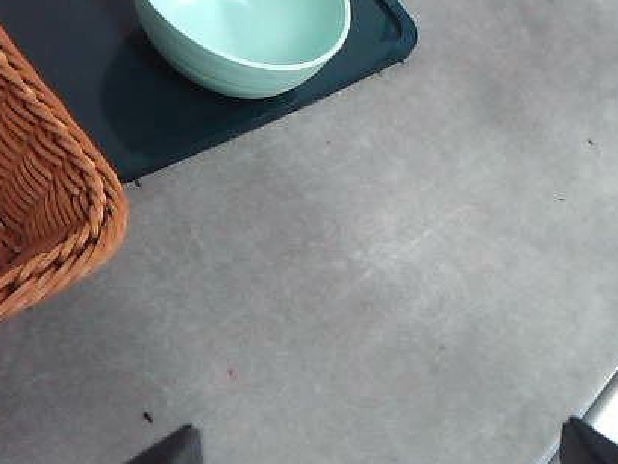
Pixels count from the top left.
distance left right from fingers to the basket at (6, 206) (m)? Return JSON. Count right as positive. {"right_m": -0.169}
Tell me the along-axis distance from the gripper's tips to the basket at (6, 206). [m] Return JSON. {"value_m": 0.194}
